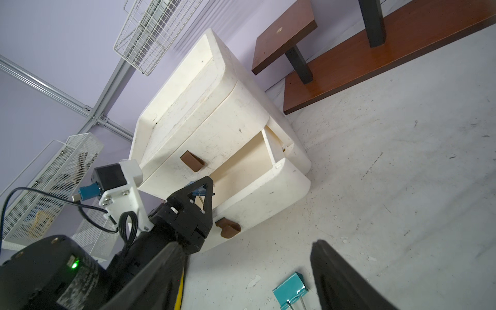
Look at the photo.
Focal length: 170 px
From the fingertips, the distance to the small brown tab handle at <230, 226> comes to 19 cm.
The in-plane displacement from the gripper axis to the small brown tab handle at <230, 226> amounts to 3 cm to the left and 13 cm down.
